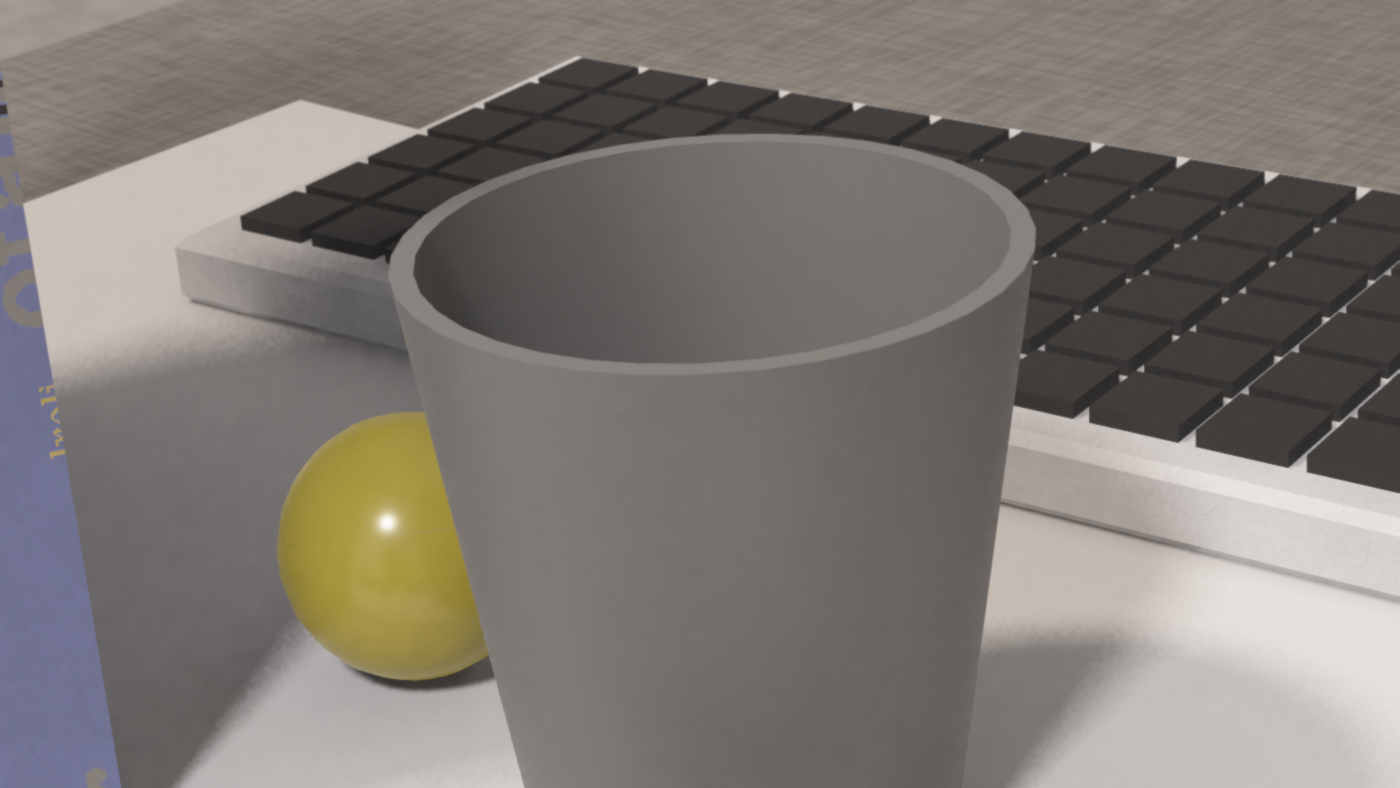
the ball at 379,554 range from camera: 410 mm
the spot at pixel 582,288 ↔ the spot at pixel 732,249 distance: 21 mm
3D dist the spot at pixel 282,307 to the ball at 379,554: 159 mm
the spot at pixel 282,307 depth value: 560 mm
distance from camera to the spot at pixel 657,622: 337 mm
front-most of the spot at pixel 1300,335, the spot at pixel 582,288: The spot at pixel 582,288
